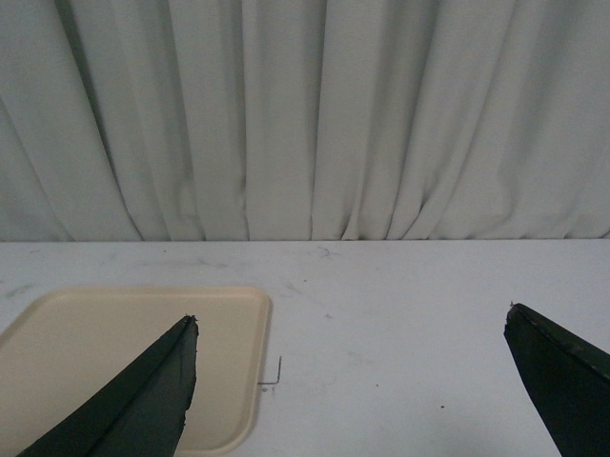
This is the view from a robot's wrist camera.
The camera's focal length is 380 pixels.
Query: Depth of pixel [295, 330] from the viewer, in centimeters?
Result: Maybe 45.3cm.
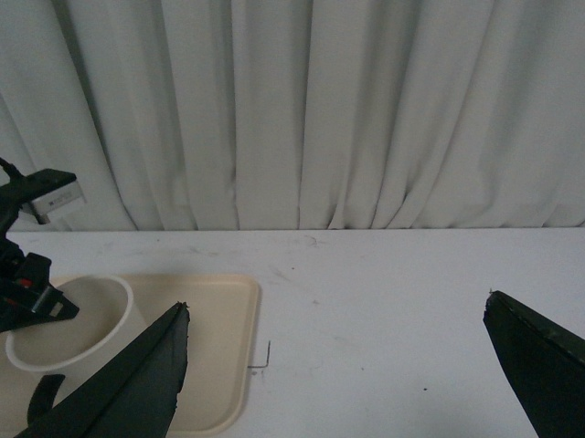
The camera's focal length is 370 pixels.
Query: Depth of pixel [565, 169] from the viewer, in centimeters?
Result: Maybe 52.8cm.
